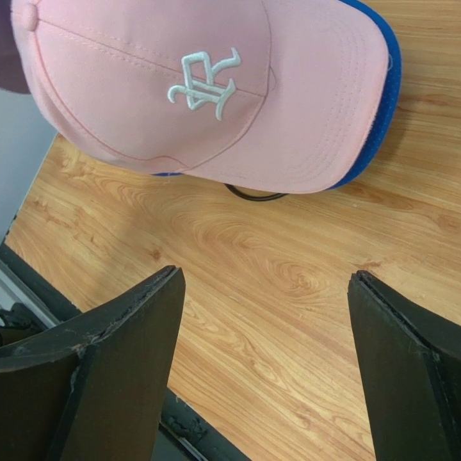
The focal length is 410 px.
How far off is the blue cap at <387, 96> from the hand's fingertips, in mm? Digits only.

202

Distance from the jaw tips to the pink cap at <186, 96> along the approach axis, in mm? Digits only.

144

